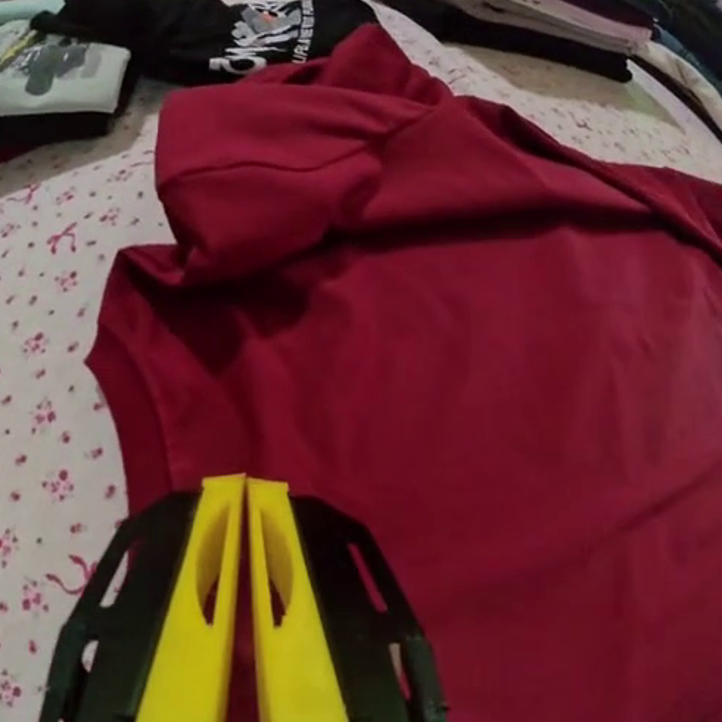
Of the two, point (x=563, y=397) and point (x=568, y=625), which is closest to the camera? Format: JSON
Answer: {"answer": "point (x=568, y=625)"}
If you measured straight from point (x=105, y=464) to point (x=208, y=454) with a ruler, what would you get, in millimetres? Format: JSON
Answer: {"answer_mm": 62}
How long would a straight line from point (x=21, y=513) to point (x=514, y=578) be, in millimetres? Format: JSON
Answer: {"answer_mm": 279}
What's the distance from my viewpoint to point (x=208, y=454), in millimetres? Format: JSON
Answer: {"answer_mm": 195}
